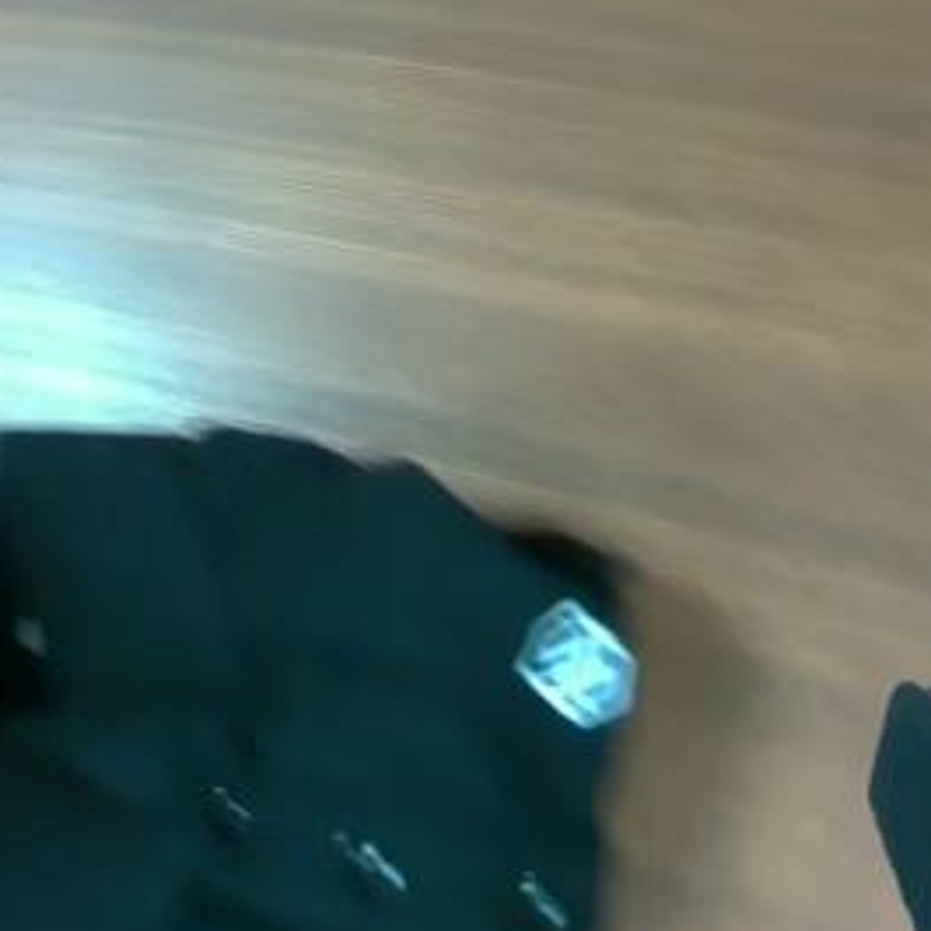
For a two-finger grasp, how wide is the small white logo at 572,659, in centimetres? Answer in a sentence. Width-wise, the small white logo at 572,659 comes in at 2.8 cm.
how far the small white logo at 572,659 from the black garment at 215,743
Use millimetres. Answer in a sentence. The distance from the small white logo at 572,659 to the black garment at 215,743 is 92 mm.
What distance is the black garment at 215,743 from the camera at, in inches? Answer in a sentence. The estimated depth of the black garment at 215,743 from the camera is 11.3 in.
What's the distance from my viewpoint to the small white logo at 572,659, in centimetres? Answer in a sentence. The small white logo at 572,659 sits 27.2 cm from the camera.
